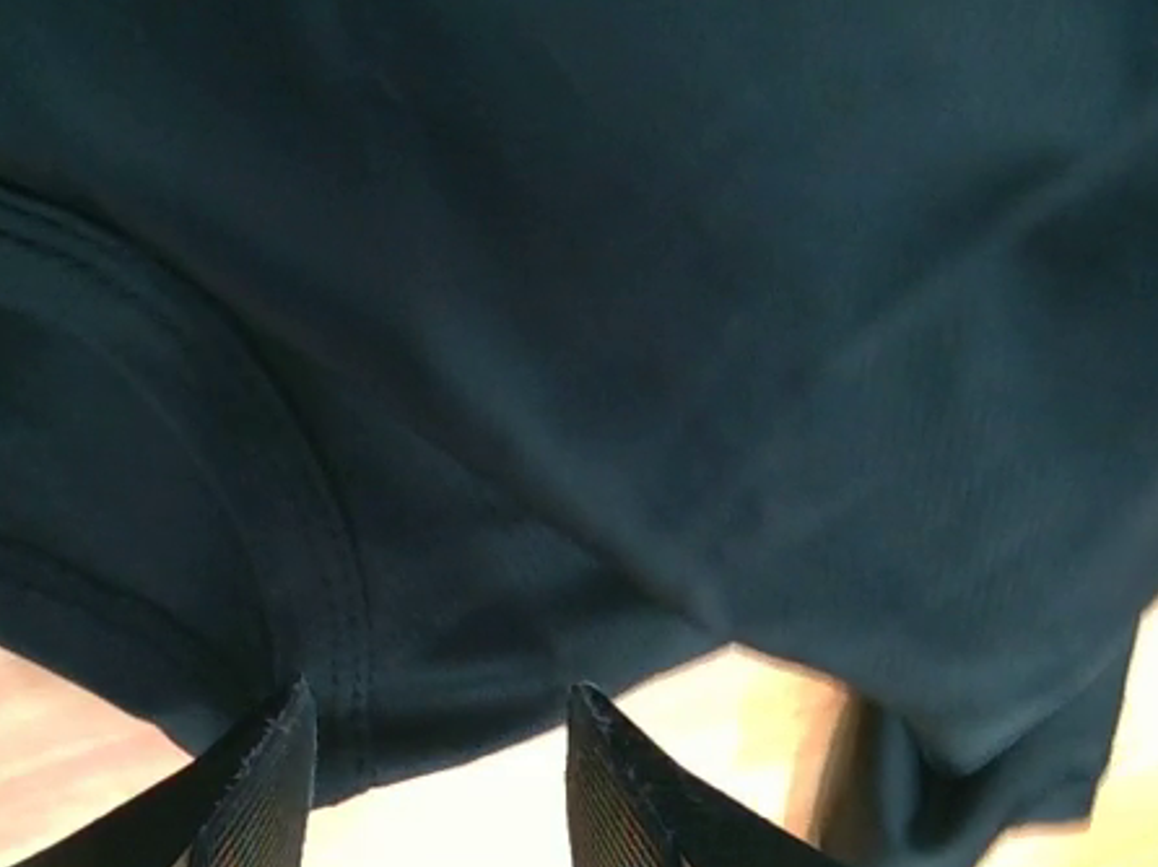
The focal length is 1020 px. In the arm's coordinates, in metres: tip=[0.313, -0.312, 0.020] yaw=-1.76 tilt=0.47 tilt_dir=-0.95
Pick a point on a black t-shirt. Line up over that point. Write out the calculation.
Black t-shirt: at (632, 260)
Where the gripper would land: (427, 699)
Offset right in the image: about 0.028 m
Offset up in the image: about 0.062 m
Image right, in the arm's axes = (cos(yaw), sin(yaw)) = (cos(-1.76), sin(-1.76)) = (-0.188, -0.982)
Image up, in the arm's axes = (-sin(yaw), cos(yaw)) = (0.982, -0.188)
Move = offset right * image right + offset up * image up = 0.028 * (-0.188, -0.982) + 0.062 * (0.982, -0.188) = (0.056, -0.039) m
Goal = tip + move = (0.313, -0.312) + (0.056, -0.039) = (0.369, -0.351) m
Length of the move = sqrt(0.056^2 + (-0.039)^2) = 0.068 m
Lined up before the move (within 0.02 m)? 0.068 >= 0.02, so no
